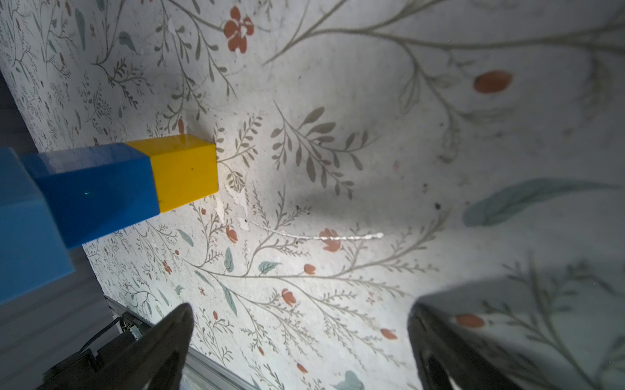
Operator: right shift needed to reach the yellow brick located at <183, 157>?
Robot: Nope.
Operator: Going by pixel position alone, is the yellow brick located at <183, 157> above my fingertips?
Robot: Yep.
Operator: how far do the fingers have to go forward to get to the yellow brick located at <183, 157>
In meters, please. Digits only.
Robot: 0.057
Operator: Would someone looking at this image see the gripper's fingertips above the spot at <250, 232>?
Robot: Nope.
